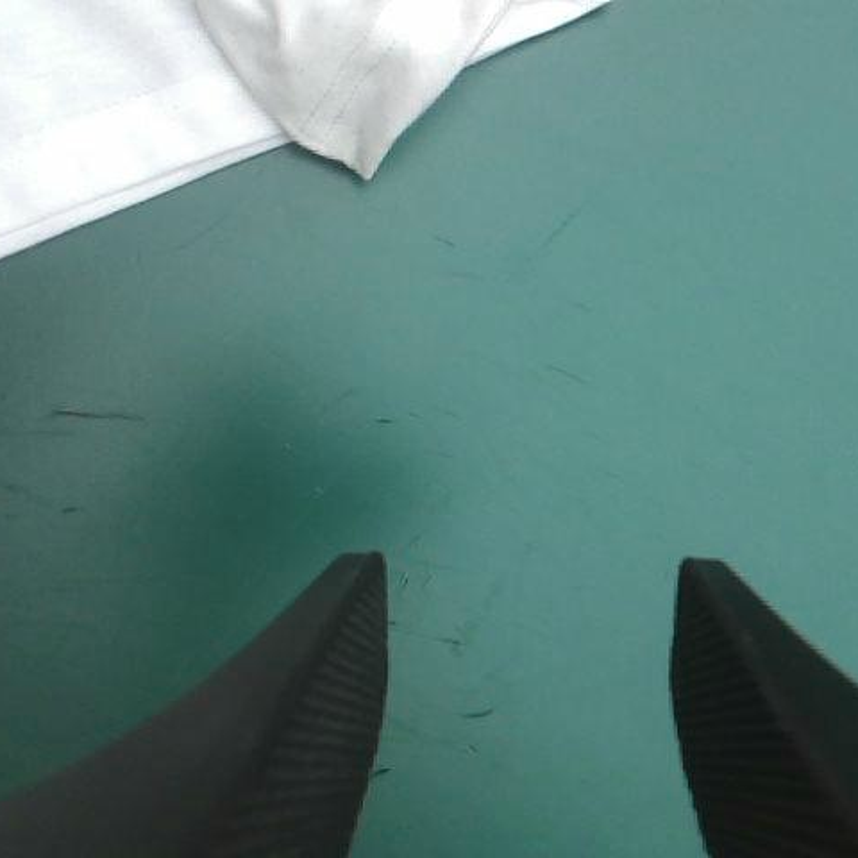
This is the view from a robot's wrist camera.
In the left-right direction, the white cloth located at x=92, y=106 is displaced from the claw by 4.5 in left.
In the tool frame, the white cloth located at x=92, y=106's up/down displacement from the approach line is 2.3 in up.
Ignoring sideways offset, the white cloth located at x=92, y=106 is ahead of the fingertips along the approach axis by 5.6 in.
